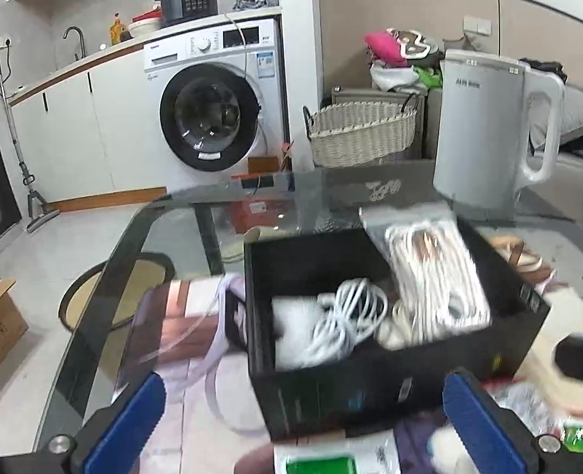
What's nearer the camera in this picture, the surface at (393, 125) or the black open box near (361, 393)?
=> The black open box near (361, 393).
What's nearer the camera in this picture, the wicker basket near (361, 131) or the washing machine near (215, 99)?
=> The wicker basket.
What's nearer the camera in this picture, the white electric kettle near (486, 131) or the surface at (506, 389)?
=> The surface at (506, 389).
